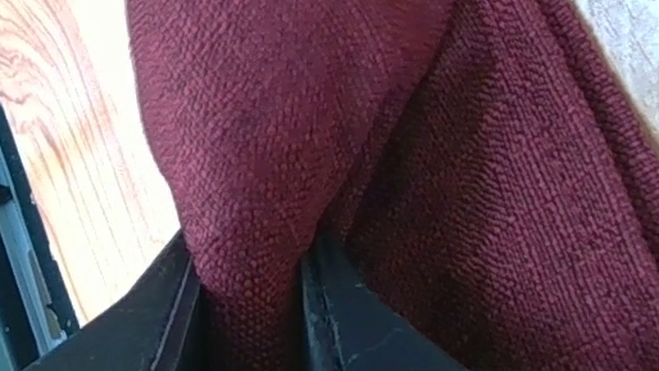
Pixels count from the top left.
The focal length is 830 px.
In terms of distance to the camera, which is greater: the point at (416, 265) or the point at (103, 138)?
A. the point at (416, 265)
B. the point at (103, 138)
B
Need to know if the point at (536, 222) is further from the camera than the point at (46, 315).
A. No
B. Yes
A
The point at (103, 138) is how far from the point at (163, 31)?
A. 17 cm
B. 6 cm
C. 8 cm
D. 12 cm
C
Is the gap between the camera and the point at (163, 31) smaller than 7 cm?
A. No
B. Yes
A
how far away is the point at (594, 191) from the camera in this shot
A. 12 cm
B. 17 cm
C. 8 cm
A
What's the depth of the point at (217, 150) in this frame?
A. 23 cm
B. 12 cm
B
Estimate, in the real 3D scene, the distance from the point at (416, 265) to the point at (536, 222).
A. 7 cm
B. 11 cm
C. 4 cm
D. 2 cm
D
